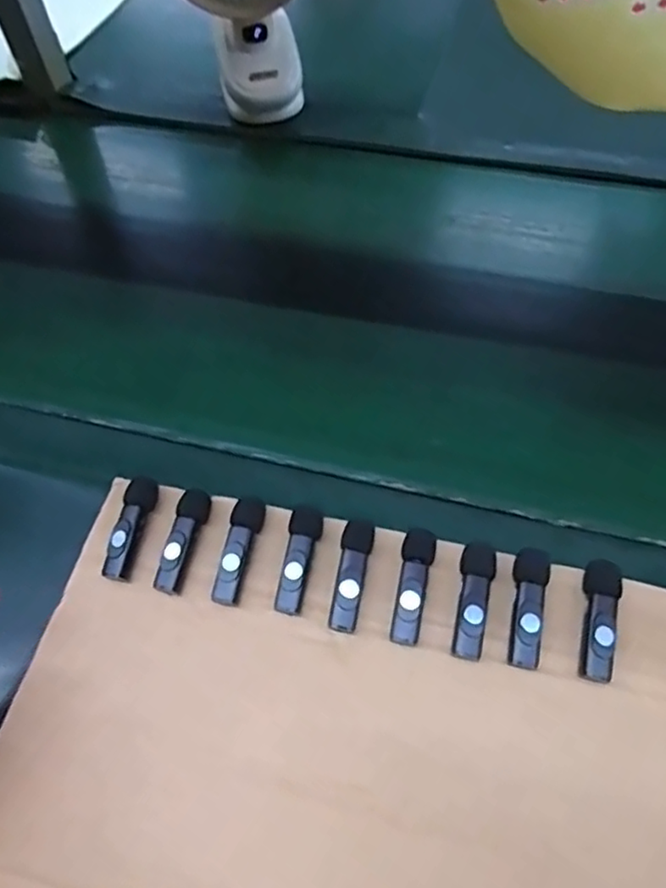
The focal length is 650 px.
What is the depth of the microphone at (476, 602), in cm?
36.4
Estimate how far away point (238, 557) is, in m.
0.38
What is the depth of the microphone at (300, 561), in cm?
38.3
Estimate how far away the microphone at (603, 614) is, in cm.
35.1
